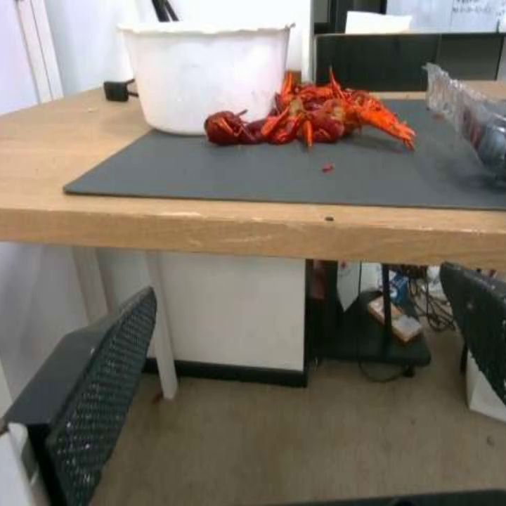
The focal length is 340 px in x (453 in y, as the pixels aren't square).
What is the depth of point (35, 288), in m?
0.796
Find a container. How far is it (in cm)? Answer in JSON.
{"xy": [196, 69], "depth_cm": 38.2}
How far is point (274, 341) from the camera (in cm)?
113.6
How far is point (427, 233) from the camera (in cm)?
23.4
